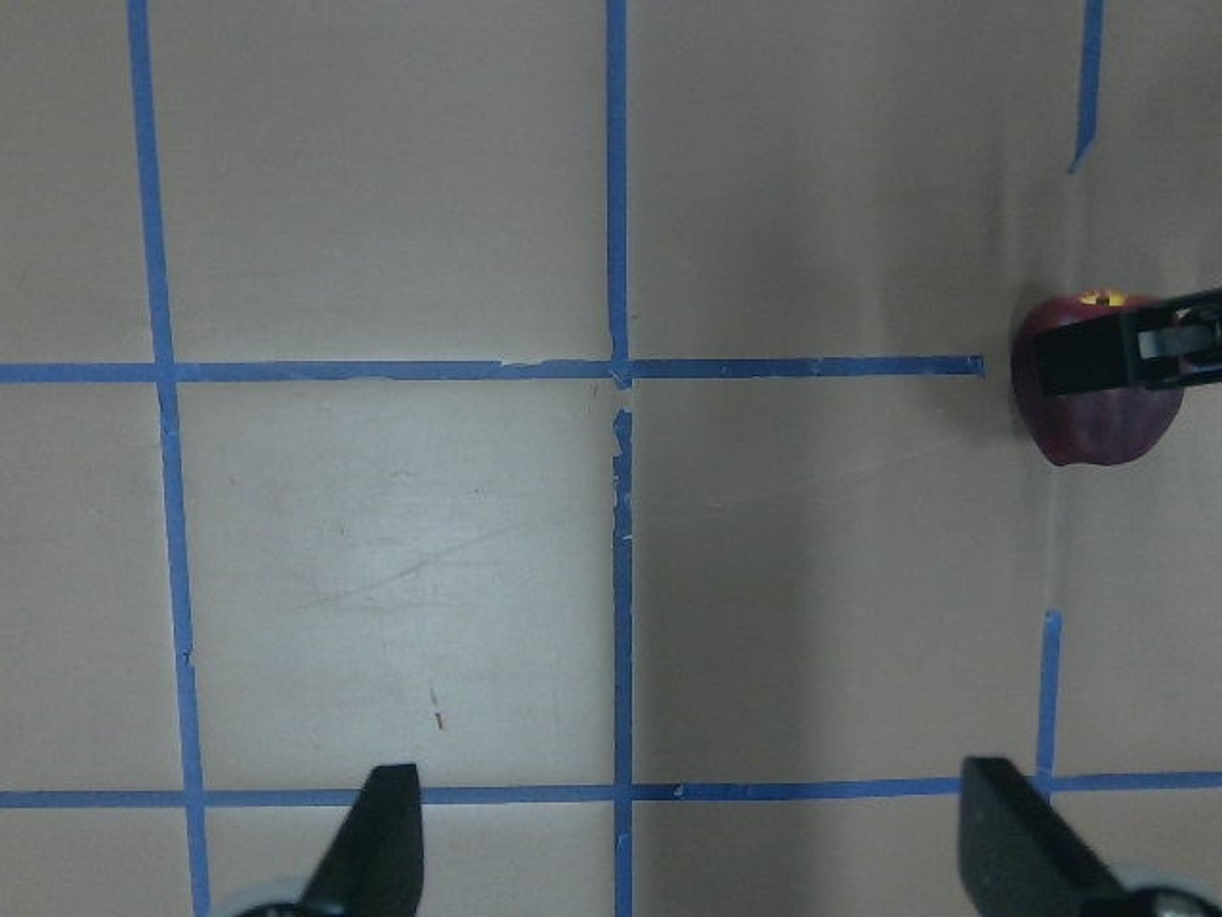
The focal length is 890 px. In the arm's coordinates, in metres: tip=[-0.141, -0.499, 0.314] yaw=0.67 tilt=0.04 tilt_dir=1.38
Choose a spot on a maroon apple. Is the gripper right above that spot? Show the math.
Maroon apple: at (1093, 428)
Spot straight below the gripper: (626, 516)
Error right in the picture ≈ 0.220 m
Error up in the picture ≈ 0.046 m
Picture right, in the arm's axes = (cos(yaw), sin(yaw)) = (cos(0.67), sin(0.67)) = (0.784, 0.621)
Picture up, in the arm's axes = (-sin(yaw), cos(yaw)) = (-0.621, 0.784)
Move = error right × picture right + error up × picture up = 0.220 × (0.784, 0.621) + 0.046 × (-0.621, 0.784) = (0.144, 0.173) m
Target = tip + move = (-0.141, -0.499) + (0.144, 0.173) = (0.003, -0.326) m
Distance to move = √(0.144² + 0.173²) = 0.225 m
Lined up (within 0.02 m)? 0.225 ≥ 0.02, so no
